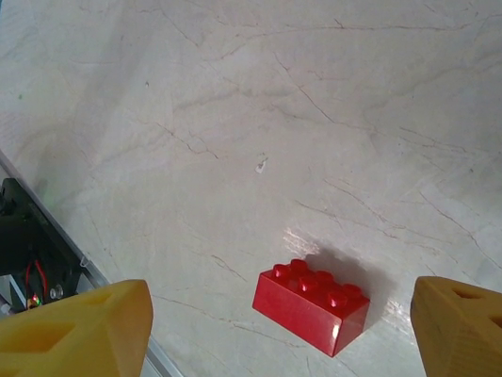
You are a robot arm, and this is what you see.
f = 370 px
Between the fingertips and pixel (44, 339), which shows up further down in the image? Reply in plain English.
Pixel (44, 339) is further down in the image.
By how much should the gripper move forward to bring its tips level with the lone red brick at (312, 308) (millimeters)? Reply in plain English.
The lone red brick at (312, 308) lies ahead of the gripper tips, along the gripper axis, by 53 mm.
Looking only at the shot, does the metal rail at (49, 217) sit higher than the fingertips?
Yes.
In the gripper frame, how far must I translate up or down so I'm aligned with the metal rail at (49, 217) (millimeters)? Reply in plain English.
The gripper's vertical error to the metal rail at (49, 217), expressed in its own frame, is 159 mm down.
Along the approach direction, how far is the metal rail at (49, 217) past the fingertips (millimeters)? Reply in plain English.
The gripper's remaining advance to be level with the metal rail at (49, 217) is 260 mm.
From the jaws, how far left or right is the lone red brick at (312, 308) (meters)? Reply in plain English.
The left/right gap between the gripper fingers and the lone red brick at (312, 308) measures 0.015 m to the right.
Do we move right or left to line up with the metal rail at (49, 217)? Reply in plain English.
To reach the metal rail at (49, 217), the hand has to go left.
